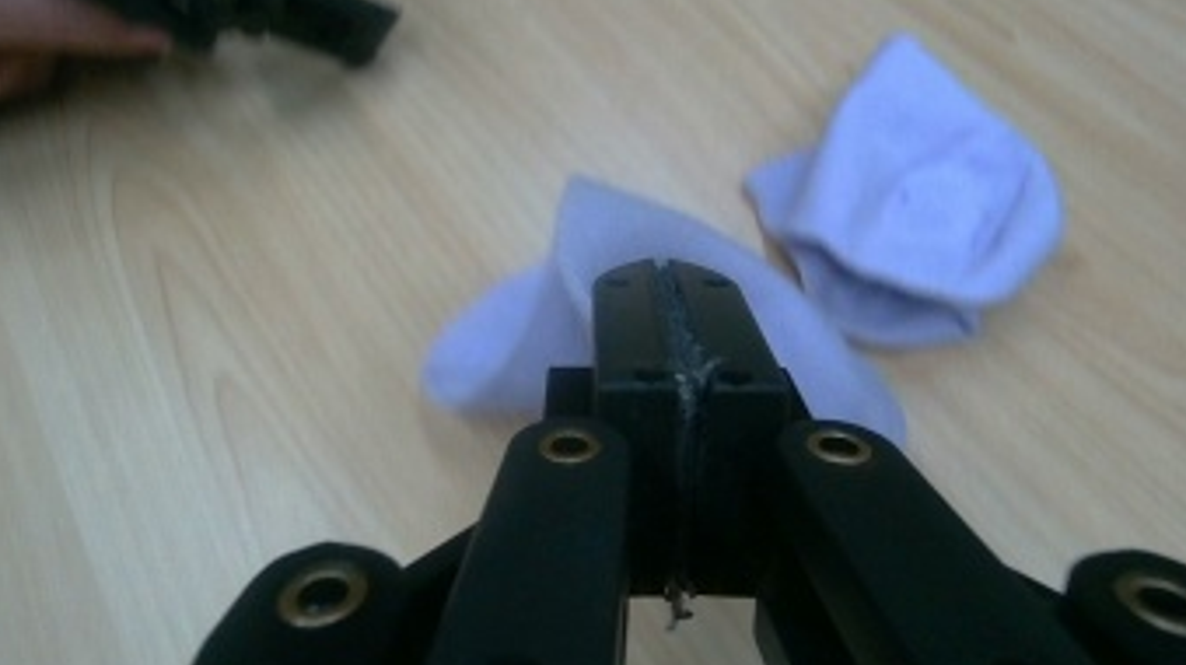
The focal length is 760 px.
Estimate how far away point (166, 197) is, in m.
0.243
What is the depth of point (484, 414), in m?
0.207
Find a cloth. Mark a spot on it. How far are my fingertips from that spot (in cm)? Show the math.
Where the fingertips would meet: at (643, 337), depth: about 11.2 cm
Cloth: at (911, 215), depth: about 20.8 cm
Forward = object depth - fingertip depth = 20.8 - 11.2 = 9.6 cm
Right of the fingertips: about 8.1 cm
Down from the fingertips: about -2.8 cm
Distance = sqrt(forward^2 + right^2 + down^2) = sqrt(9.6^2 + 8.1^2 + (-2.8)^2) = 12.9 cm
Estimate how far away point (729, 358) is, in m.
0.083
